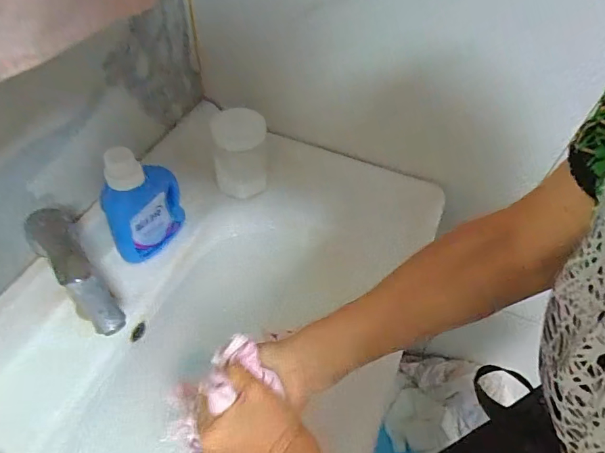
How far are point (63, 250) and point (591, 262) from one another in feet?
1.453

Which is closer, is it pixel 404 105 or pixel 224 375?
pixel 224 375

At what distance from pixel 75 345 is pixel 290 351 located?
32.5 centimetres

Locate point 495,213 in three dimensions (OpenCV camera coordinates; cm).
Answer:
(16.9, -1.1, 36.5)

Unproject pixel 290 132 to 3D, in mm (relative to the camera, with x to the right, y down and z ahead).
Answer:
(-22, -173, 769)

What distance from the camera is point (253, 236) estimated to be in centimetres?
71.1

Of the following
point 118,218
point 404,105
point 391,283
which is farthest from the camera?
point 404,105

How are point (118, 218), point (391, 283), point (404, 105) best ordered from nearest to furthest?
point (391, 283)
point (118, 218)
point (404, 105)

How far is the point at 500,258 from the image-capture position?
0.343 m

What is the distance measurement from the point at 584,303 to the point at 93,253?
58.2 cm

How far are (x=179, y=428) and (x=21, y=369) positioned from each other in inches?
8.20

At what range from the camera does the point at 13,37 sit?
270mm

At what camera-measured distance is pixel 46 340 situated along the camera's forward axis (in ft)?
1.772

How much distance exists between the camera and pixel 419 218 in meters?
0.702

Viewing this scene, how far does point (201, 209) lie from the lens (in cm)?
69.4

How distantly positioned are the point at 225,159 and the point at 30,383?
0.399 metres

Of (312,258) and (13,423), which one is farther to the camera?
(312,258)

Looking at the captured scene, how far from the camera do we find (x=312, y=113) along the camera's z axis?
0.726 meters

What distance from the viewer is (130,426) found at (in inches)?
21.91

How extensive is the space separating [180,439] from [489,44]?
67.5cm

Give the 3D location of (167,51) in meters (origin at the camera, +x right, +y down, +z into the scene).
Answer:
(-0.210, -0.273, 0.647)

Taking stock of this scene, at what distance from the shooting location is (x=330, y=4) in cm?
59.3

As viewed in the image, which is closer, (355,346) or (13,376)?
(355,346)
